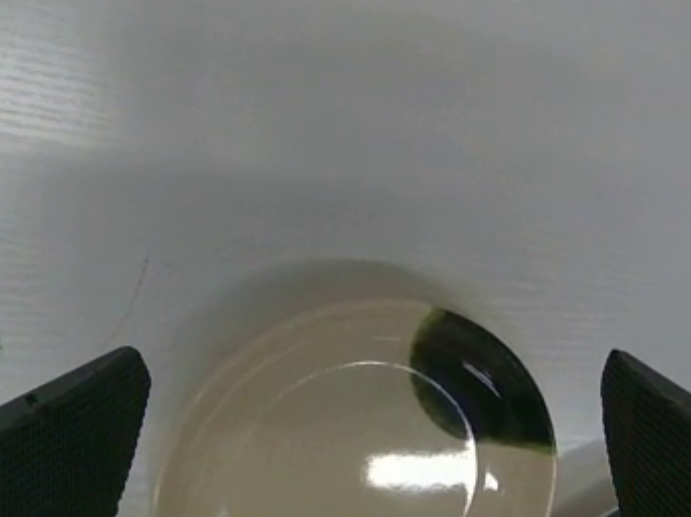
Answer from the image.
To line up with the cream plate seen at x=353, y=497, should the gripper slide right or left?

left

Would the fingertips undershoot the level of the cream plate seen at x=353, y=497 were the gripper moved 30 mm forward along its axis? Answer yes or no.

Yes.

